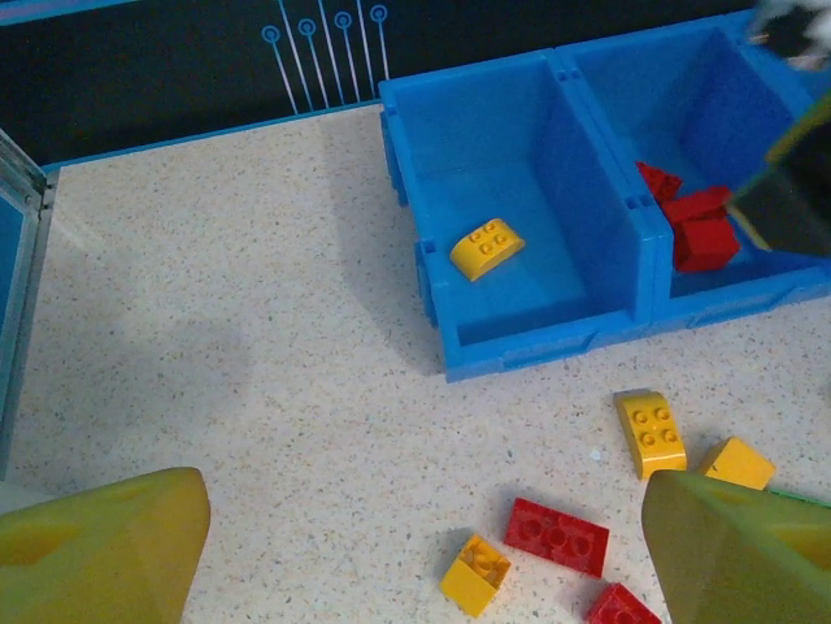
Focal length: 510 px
If a visual-servo error is the yellow brick near (653,438)'s pixel position minus the yellow block near (486,247)'s, does the x part of that error point right or left?
=> right
After the wrist spins the camera 180 degrees about its viewing axis, where does the yellow brick near (653,438) appear, right or left?
=> left
